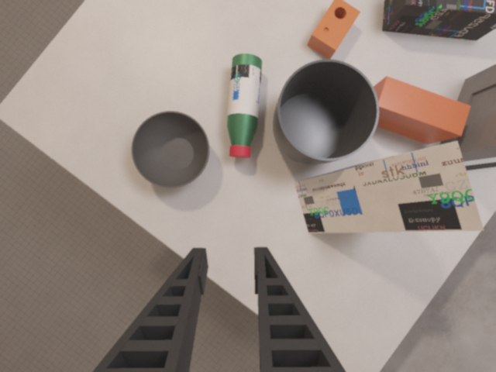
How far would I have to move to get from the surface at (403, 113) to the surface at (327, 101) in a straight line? ~10 centimetres
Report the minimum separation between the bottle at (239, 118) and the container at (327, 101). ~2 centimetres
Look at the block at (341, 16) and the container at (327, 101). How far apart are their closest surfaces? ~5 centimetres
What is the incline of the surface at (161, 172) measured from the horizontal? ~44 deg
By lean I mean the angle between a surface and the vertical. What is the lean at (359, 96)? ~1 deg
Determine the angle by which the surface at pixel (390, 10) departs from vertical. ~0 deg
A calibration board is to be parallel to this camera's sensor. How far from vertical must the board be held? ~88 deg
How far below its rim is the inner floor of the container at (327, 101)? ~9 centimetres
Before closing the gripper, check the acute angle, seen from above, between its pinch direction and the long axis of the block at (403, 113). ~20 deg
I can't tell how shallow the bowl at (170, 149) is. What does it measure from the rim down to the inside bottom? ~4 centimetres
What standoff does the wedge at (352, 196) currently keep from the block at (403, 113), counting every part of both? ~6 centimetres
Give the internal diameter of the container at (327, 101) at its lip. ~11 centimetres
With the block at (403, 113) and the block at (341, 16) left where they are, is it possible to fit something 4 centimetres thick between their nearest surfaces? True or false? true
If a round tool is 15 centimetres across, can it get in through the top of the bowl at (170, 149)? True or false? false
